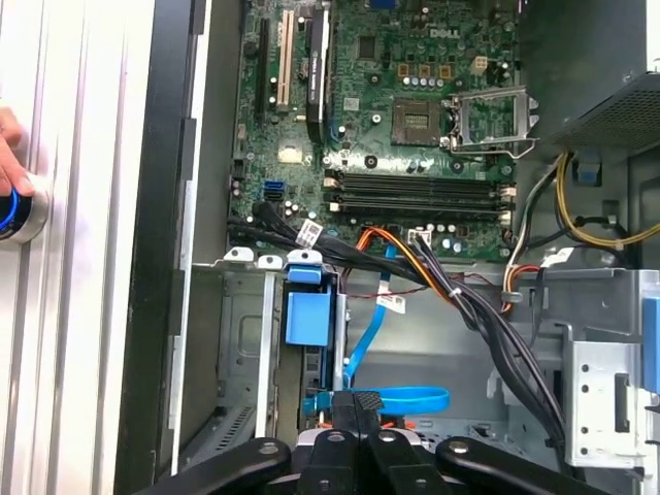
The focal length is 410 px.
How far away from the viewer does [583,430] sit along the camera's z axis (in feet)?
0.650

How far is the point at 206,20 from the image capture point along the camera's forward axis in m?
0.209

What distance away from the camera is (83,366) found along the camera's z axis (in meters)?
0.365

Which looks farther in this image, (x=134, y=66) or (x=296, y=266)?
(x=134, y=66)

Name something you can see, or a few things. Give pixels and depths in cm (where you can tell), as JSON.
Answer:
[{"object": "blue data cable", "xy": [397, 395]}, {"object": "green motherboard", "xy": [413, 103], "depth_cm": 35.8}, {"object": "blue-ringed button", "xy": [15, 211], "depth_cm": 34.9}]

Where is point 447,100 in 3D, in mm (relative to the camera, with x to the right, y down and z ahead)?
(105, -134, 359)

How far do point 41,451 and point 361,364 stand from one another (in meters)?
0.294

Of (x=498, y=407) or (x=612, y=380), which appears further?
(x=498, y=407)

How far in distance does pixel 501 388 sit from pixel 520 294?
2.85 inches

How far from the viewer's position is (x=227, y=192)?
13.72 inches

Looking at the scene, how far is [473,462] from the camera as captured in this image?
10.5 cm

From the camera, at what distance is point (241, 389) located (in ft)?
1.168

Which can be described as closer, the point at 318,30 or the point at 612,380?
the point at 612,380

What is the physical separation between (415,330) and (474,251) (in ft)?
0.284

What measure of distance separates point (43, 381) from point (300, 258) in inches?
12.14

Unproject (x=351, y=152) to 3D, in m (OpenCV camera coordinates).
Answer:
(0.021, -0.087, 0.357)

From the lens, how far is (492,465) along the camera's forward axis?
4.08 inches

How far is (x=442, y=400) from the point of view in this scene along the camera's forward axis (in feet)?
0.678
